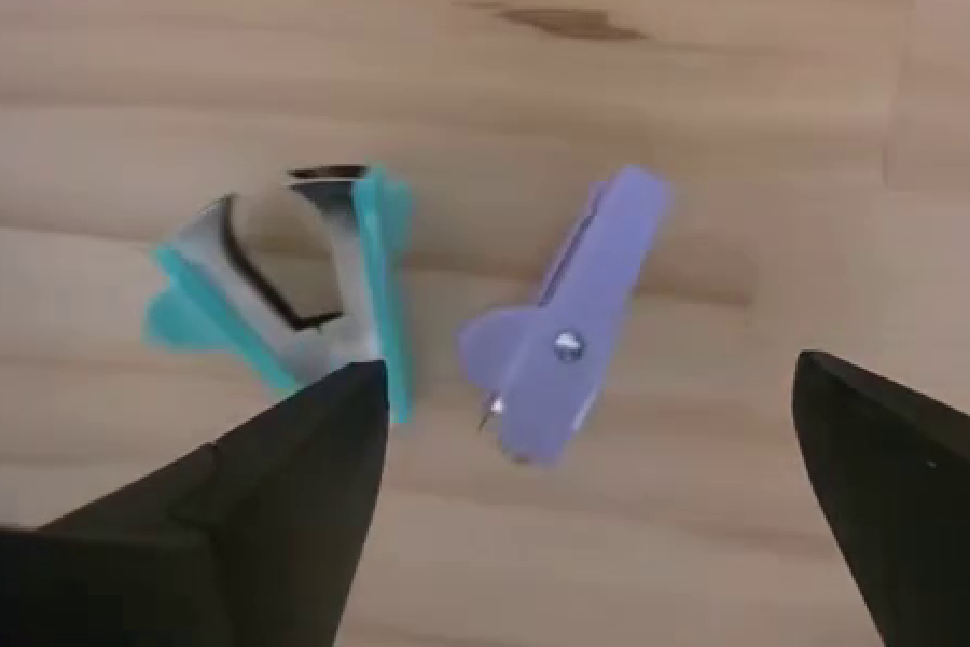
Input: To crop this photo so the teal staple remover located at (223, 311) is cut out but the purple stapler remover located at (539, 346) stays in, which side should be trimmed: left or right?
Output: Left.
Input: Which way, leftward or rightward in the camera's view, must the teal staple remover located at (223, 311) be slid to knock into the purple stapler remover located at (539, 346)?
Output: Rightward.
